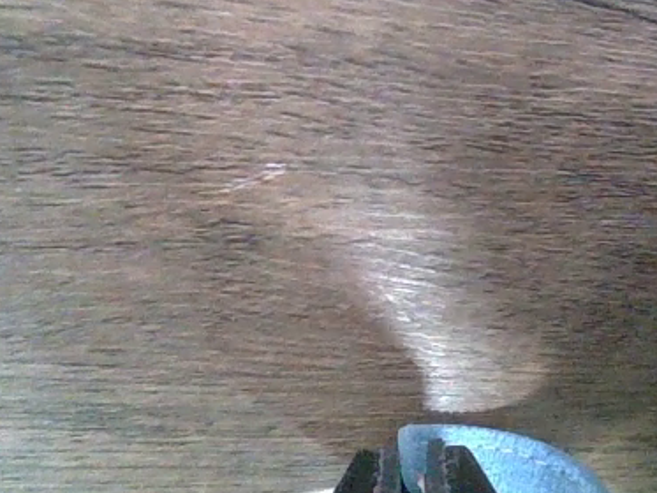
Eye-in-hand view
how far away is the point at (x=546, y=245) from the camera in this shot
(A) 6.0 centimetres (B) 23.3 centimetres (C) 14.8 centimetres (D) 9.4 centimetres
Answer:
(D)
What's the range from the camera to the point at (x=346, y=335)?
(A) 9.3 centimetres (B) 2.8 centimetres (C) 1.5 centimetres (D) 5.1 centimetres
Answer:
(A)
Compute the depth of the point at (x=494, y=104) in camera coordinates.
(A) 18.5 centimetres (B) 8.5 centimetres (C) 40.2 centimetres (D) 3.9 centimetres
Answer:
(B)
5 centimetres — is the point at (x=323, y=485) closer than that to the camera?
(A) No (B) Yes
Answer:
(A)
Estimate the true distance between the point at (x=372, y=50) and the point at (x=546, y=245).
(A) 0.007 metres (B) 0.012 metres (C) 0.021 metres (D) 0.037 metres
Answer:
(D)
